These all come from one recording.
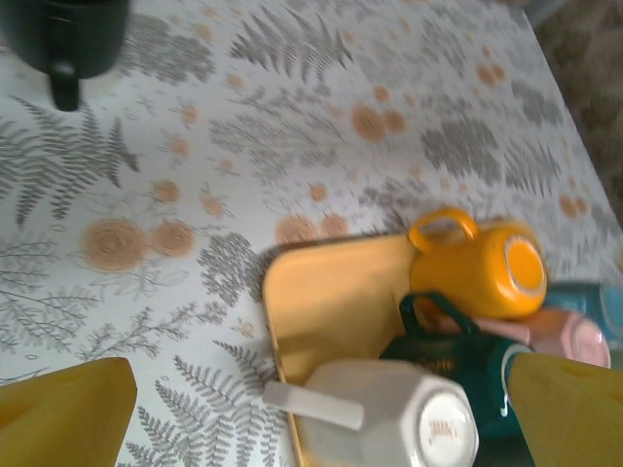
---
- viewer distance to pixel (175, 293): 27.9 cm
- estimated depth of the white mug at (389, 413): 21.1 cm
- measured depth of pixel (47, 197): 26.0 cm
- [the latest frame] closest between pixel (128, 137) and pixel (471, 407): pixel (471, 407)
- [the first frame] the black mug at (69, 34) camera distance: 21.3 cm
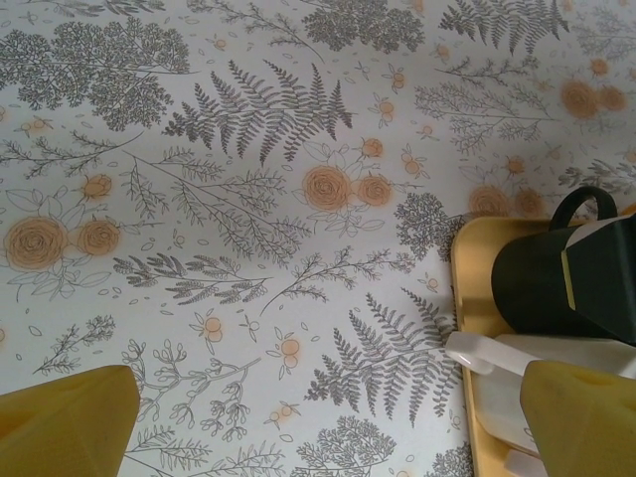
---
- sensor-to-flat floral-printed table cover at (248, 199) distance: 30.5 cm
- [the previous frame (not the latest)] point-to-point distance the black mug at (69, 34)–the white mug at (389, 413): 28.1 cm
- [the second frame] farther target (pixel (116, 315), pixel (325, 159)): pixel (325, 159)
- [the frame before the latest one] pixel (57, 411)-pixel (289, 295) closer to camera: pixel (57, 411)
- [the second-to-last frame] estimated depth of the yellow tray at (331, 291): 33.5 cm
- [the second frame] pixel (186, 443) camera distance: 25.3 cm
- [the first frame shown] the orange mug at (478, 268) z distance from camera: 31.0 cm
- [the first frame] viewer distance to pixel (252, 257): 31.6 cm
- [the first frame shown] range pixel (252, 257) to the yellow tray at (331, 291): 7.6 cm
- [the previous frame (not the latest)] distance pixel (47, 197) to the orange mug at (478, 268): 32.8 cm
